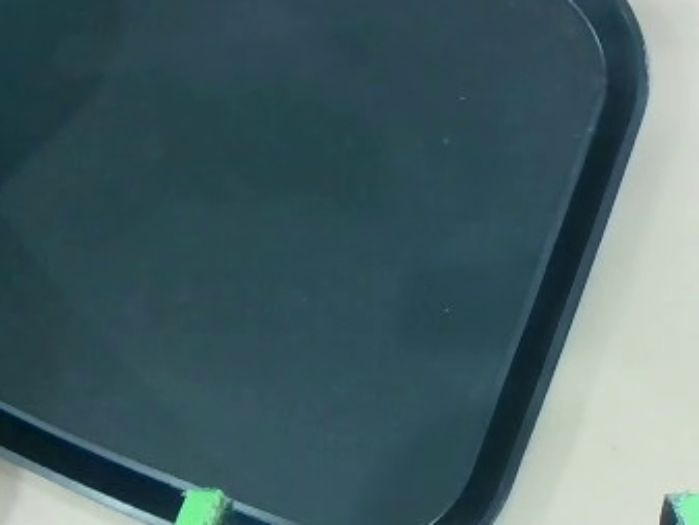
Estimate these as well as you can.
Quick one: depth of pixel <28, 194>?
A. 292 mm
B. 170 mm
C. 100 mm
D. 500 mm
A. 292 mm
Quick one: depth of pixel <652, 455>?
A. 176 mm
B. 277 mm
B. 277 mm
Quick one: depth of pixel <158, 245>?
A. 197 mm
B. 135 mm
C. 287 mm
C. 287 mm
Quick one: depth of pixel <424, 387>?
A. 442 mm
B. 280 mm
B. 280 mm
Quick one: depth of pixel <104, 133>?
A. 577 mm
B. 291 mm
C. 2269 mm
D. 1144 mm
B. 291 mm
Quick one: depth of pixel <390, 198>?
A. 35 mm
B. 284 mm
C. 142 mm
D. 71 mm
B. 284 mm
